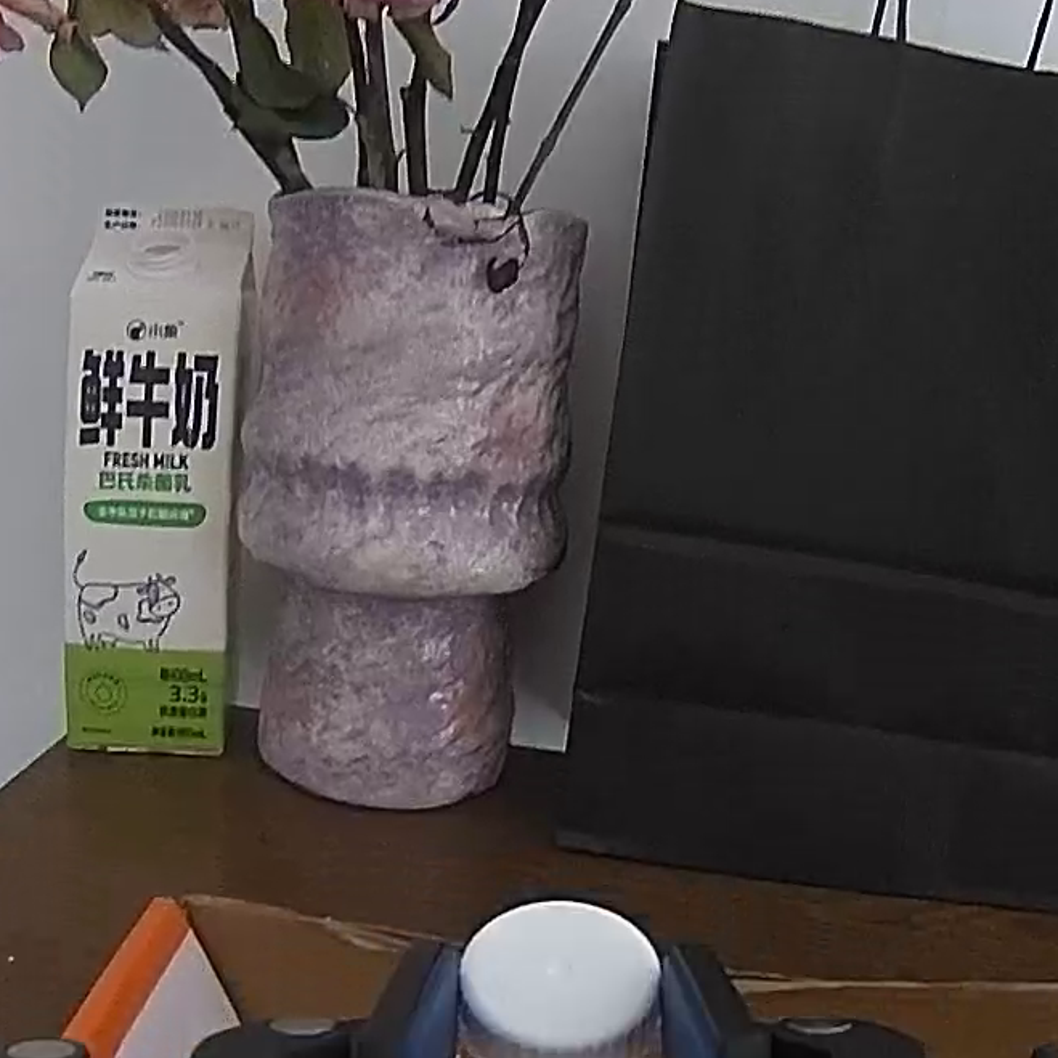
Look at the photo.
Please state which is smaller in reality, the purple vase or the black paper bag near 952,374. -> The purple vase.
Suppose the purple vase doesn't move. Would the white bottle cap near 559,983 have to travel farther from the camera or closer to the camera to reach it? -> Farther.
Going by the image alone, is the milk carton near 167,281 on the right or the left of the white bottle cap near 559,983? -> Left.
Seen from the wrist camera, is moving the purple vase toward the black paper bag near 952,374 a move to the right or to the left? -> Right.
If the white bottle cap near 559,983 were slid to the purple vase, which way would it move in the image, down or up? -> Up.
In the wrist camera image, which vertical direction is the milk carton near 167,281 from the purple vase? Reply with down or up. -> Up.
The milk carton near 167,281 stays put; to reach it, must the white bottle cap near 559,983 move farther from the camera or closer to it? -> Farther.
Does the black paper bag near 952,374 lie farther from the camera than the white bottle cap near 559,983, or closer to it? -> Farther.
